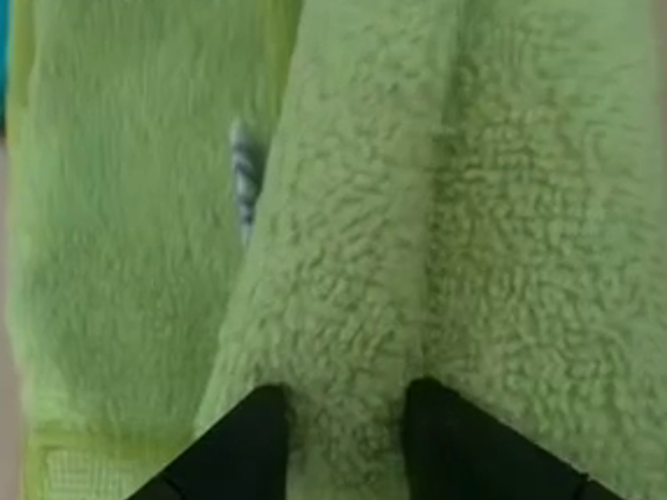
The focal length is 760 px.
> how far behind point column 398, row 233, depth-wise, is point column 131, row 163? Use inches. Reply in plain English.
Point column 131, row 163 sits deeper in the scene than point column 398, row 233, by 1.3 in.
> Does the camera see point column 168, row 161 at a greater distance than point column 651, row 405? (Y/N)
Y
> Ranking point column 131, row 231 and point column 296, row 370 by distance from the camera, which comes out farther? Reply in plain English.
Checking point column 131, row 231 against point column 296, row 370, the farther from the camera turns out to be point column 131, row 231.
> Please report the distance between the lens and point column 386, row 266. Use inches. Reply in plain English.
Point column 386, row 266 sits 4.1 in from the camera.
